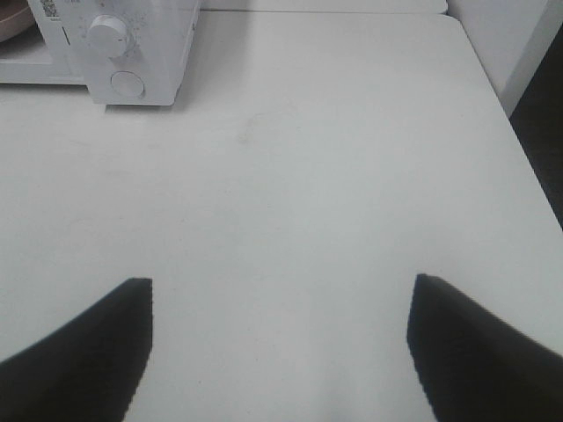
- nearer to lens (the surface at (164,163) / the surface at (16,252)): surface at (16,252)
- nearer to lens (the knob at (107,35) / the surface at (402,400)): surface at (402,400)
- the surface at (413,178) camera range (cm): 46.5
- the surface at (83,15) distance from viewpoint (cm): 42.9
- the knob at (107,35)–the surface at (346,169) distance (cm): 27.2
